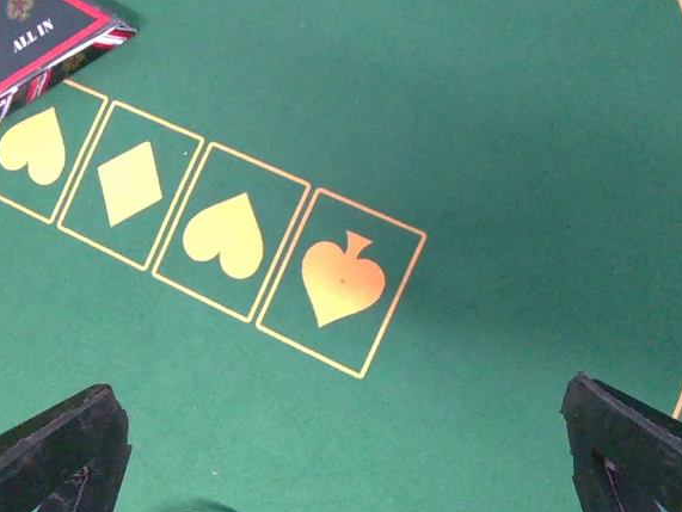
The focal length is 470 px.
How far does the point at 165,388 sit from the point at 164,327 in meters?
0.022

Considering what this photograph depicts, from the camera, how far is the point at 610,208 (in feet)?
0.505

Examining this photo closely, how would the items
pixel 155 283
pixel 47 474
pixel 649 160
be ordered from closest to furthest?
pixel 47 474 → pixel 649 160 → pixel 155 283

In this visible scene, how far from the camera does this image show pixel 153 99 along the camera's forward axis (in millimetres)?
181

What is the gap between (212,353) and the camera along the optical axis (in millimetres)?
172

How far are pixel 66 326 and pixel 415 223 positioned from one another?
0.457 feet

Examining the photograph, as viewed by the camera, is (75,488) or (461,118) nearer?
(75,488)

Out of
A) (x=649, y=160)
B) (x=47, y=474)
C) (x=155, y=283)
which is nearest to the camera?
(x=47, y=474)

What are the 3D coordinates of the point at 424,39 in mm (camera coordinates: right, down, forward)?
(30, -78, 166)

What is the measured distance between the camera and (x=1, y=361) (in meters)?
0.185

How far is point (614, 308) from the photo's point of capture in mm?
152

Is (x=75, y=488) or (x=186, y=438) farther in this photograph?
(x=186, y=438)

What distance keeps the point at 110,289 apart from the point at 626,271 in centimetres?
18.5

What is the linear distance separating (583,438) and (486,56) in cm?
12.9

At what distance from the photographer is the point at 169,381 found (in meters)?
0.174

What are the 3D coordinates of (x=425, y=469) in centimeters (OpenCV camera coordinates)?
(2.9, 7.2, 15.8)

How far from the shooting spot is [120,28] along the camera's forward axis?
177 mm

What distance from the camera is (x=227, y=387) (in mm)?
170

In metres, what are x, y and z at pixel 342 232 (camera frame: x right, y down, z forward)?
(0.000, -0.009, 0.167)

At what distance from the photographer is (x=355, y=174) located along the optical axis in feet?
0.549

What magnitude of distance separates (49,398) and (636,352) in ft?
0.697

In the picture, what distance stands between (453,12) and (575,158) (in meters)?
0.067
